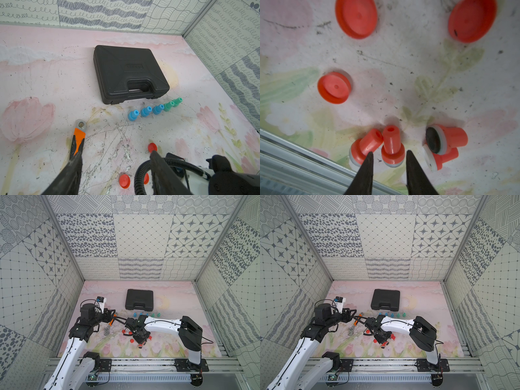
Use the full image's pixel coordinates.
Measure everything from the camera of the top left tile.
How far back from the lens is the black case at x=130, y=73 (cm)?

36.0 cm, roughly.

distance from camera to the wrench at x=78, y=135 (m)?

The camera is 0.267 m from the wrench at x=78, y=135.

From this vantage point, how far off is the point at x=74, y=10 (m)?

Approximately 0.423 m.

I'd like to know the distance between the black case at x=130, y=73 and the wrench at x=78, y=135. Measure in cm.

Looks like 22.2 cm.

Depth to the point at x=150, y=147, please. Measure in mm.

It's 346 mm away.

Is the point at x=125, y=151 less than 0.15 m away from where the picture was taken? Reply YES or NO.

NO.

